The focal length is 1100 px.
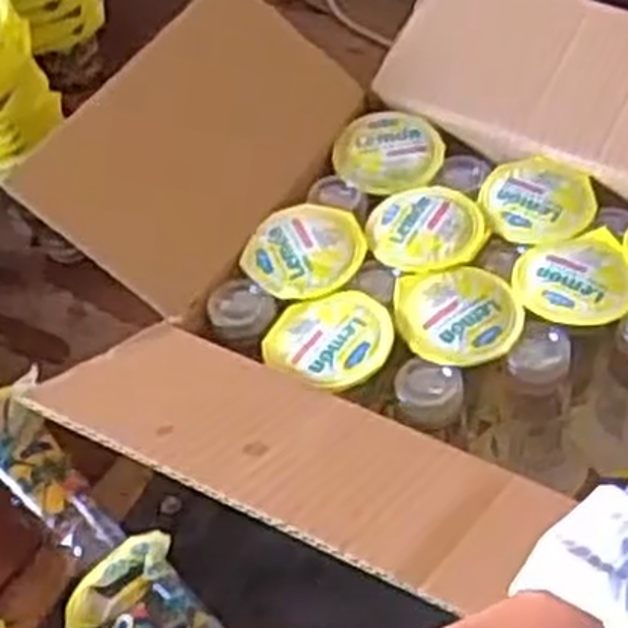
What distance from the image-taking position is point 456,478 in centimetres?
54.6

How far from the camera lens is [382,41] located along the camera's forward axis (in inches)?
41.69

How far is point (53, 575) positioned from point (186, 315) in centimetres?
18.8

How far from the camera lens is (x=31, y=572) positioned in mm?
695

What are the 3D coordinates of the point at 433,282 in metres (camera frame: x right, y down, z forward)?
(0.073, -0.018, 0.664)

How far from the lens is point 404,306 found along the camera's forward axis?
0.653 metres

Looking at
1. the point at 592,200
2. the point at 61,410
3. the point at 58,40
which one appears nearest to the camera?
the point at 61,410

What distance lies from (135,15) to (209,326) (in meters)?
0.568

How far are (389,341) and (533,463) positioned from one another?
5.25 inches

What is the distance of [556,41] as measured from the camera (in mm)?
769

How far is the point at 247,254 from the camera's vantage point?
2.264 ft

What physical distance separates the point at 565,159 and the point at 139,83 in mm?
276

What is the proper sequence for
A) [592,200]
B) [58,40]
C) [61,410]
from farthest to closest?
[58,40] → [592,200] → [61,410]

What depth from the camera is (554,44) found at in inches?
30.27

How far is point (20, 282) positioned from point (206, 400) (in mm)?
348

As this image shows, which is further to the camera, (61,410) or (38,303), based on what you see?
(38,303)

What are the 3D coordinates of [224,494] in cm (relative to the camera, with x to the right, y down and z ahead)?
(-4.1, 8.4, 50.7)

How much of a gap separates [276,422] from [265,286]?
0.126 m

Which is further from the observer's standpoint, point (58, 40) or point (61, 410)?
point (58, 40)

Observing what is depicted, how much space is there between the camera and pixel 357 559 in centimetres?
47.9

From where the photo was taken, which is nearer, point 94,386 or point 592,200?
point 94,386

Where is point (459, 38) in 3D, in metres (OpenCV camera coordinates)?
(0.102, -0.189, 0.784)

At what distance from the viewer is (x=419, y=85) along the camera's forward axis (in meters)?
0.775
